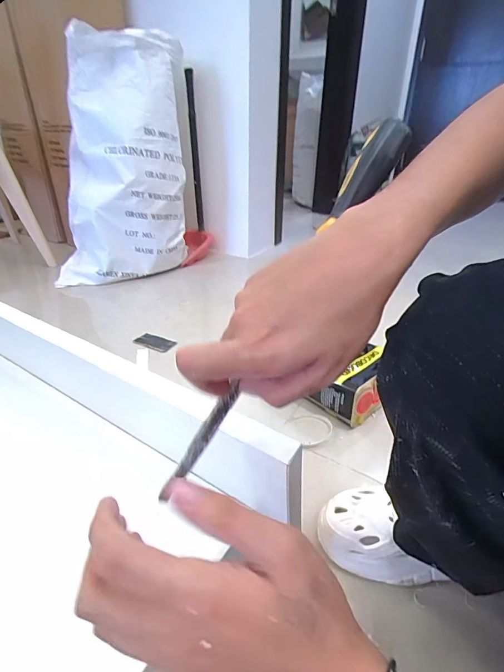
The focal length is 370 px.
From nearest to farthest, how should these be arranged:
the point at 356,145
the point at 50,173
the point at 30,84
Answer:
the point at 30,84
the point at 50,173
the point at 356,145

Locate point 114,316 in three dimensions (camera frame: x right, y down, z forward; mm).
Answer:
(-483, -68, 1300)

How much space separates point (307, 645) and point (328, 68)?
8.482 ft

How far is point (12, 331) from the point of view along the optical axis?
474mm

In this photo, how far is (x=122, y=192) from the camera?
1124 millimetres

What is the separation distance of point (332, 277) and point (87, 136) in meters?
1.20

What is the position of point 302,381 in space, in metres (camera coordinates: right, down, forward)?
(0.028, 0.025, 0.205)

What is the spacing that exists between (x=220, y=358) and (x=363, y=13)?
239.9 centimetres

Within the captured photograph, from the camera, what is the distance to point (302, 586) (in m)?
0.16

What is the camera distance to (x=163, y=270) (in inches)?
51.69

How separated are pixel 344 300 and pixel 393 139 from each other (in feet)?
0.49

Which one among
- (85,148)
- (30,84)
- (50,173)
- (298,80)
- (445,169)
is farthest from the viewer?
(298,80)

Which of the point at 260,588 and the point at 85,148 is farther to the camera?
the point at 85,148

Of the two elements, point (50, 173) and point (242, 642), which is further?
point (50, 173)

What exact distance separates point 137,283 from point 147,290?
0.04 m

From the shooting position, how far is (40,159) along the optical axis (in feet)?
4.89

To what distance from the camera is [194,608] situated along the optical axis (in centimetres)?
15.6

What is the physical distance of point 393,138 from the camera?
262 mm

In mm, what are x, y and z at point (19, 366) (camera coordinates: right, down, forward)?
(-341, 44, 540)

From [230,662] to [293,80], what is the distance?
2.67m

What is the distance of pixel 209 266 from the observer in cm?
144.3

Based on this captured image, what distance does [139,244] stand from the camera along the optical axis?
1.22 m

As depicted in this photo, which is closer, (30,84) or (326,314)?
(326,314)
